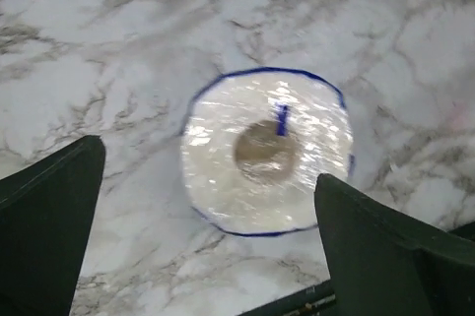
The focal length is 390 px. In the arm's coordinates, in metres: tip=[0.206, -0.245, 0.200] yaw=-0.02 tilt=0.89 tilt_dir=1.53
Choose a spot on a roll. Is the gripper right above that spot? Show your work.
Roll: at (266, 129)
Spot straight below the gripper: (205, 167)
Error right in the picture ≈ 0.036 m
Error up in the picture ≈ 0.023 m
Picture right, in the arm's axes = (cos(yaw), sin(yaw)) = (cos(-0.02), sin(-0.02)) = (1.000, -0.020)
Picture up, in the arm's axes = (-sin(yaw), cos(yaw)) = (0.020, 1.000)
Move = error right × picture right + error up × picture up = 0.036 × (1.000, -0.020) + 0.023 × (0.020, 1.000) = (0.036, 0.022) m
Target = tip + move = (0.206, -0.245) + (0.036, 0.022) = (0.242, -0.223) m
Length of the move = √(0.036² + 0.022²) = 0.042 m
Lined up (within 0.02 m)? 0.042 ≥ 0.02, so no
